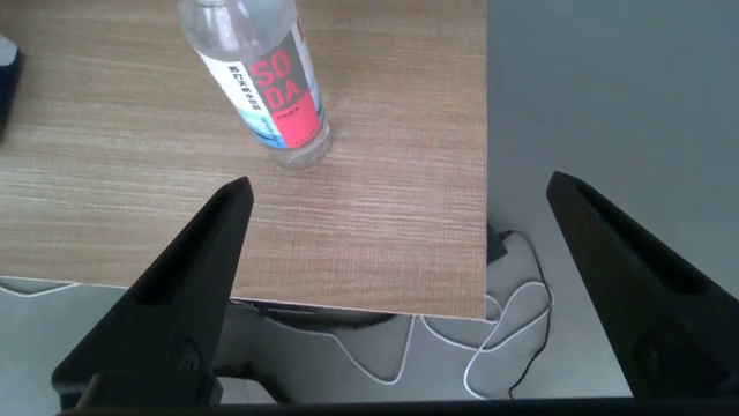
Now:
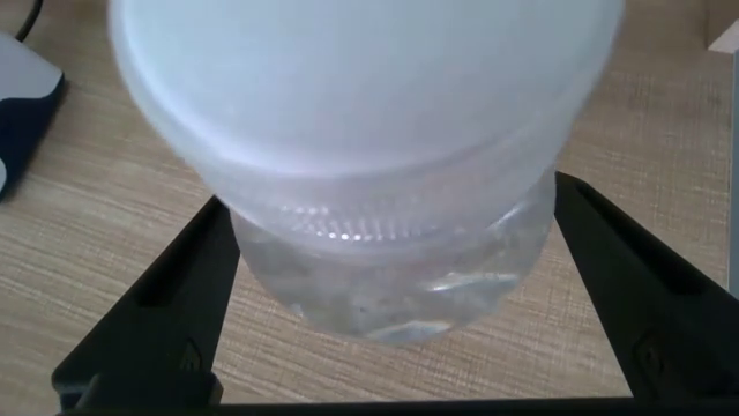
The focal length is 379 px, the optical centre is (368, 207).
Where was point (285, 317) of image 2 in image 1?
[227, 175]
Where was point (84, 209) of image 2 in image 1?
[65, 140]
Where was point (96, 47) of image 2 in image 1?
[38, 25]
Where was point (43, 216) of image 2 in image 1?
[32, 150]
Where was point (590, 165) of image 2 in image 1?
[405, 53]
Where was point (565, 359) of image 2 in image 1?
[400, 163]
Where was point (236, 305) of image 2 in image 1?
[192, 176]
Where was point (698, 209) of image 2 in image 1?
[469, 68]
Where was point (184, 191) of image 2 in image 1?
[139, 114]
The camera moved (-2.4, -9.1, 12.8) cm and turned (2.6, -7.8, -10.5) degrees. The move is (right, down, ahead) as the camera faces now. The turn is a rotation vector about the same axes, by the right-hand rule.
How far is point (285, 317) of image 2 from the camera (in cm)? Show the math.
Match in image 1: (227, 175)
Lens distortion: small
Corrected for the turn = (227, 175) rotated by (-2.6, 7.8, 10.5) degrees = (290, 174)
Shift in y = 174 - 317 = -143 px
Pixels from centre = 174 - 207 = -33 px
Depth = (focal length * move down - pixels from centre * move ahead) / shift = (379 * (-9.1) - (-33) * 12.8) / (-143) = (-3448.9 - (-422.4)) / (-143) = -3026.5 / (-143) = 21.2 cm
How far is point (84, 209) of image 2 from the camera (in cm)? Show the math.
Match in image 1: (65, 140)
Lens distortion: small
Corrected for the turn = (65, 140) rotated by (-2.6, 7.8, 10.5) degrees = (157, 118)
Shift in y = 118 - 209 = -91 px
Pixels from centre = 118 - 207 = -89 px
Depth = (focal length * move down - pixels from centre * move ahead) / shift = (379 * (-9.1) - (-89) * 12.8) / (-91) = (-3448.9 - (-1139.2)) / (-91) = -2309.7 / (-91) = 25.4 cm
